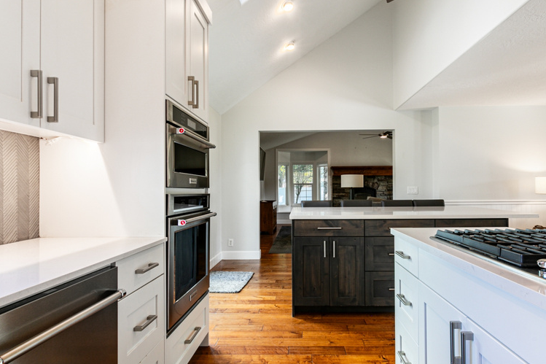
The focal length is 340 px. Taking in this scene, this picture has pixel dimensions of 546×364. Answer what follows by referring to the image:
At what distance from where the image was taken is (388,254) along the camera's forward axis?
265 cm

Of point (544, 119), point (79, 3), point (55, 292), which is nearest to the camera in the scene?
point (55, 292)

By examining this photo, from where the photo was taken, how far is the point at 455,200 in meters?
4.53

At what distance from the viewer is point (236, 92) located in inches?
184

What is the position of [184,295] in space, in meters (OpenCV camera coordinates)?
(-0.45, 0.58, 1.78)

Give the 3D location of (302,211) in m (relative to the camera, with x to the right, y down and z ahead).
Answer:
(0.29, 0.28, 3.19)

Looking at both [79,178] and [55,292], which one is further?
[79,178]

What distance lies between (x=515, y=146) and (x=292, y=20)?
11.3 feet

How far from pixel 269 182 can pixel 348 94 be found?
16.0 ft

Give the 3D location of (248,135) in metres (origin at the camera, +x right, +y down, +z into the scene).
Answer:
(-0.34, -0.68, 5.09)

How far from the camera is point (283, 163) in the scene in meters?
9.70

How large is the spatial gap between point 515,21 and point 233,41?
2334 millimetres

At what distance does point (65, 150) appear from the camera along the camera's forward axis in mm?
1700

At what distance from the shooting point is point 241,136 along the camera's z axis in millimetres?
5093

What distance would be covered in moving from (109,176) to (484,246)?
5.16 feet

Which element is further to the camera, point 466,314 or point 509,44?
point 509,44

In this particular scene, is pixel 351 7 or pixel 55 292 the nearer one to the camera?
pixel 55 292

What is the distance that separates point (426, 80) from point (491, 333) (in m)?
3.26

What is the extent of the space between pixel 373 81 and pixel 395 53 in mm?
473

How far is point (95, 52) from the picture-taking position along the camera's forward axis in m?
1.62

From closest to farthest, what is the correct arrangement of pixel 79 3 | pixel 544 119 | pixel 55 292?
pixel 55 292
pixel 79 3
pixel 544 119

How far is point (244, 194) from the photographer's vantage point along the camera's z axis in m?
5.08

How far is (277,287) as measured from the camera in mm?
3605
